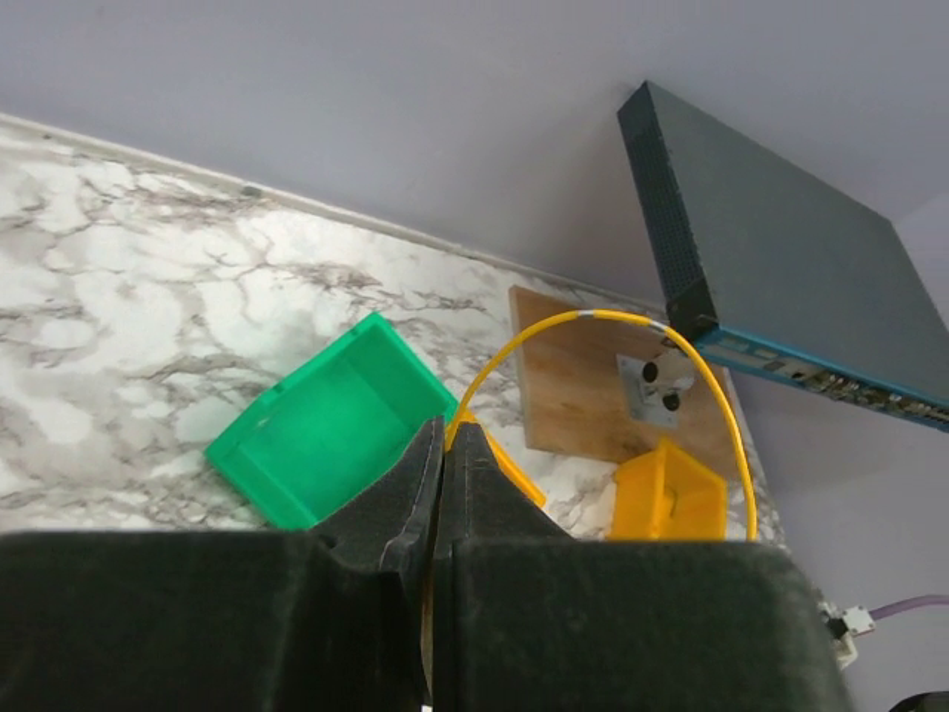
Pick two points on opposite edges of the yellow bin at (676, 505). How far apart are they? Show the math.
Real size ≈ 13.7 cm
Edge pixels: (617, 488), (725, 488)
Size in the image = 725 − 617 = 108 px
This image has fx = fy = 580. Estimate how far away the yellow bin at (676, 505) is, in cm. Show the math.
Depth = focal length × real size ÷ size in the image = 580 × 13.7 ÷ 108 = 73.6 cm
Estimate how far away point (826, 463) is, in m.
0.888
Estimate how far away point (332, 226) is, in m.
0.649
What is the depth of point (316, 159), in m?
0.602
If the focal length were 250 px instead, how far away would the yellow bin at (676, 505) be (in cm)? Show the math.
Depth = focal length × real size ÷ size in the image = 250 × 13.7 ÷ 108 = 31.7 cm
